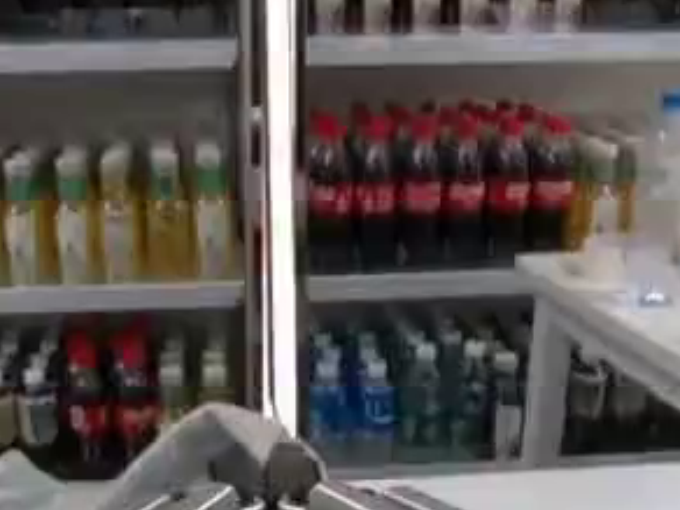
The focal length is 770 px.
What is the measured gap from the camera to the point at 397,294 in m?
1.212

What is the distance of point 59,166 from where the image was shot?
3.728ft

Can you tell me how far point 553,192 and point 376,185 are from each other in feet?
0.907

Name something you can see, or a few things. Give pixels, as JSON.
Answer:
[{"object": "T-shirt", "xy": [215, 443]}]

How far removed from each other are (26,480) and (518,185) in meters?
0.957

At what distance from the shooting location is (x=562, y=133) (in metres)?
1.251

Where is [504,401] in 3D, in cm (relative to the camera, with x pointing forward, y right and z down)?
(128.8, 26.4, 24.1)

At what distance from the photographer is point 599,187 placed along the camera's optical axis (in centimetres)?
126.2

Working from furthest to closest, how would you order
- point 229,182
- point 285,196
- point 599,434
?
point 599,434
point 229,182
point 285,196

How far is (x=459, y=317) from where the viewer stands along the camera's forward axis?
56.74 inches

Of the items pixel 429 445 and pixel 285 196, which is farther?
pixel 429 445

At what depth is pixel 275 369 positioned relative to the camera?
3.663 ft

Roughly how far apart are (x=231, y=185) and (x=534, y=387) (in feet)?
1.754

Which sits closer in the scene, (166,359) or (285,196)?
(285,196)

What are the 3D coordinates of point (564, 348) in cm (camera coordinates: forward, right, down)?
(108.1, 30.0, 12.8)

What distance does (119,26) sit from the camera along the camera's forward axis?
1154 millimetres

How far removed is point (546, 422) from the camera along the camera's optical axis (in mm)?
1111

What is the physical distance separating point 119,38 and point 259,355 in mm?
517
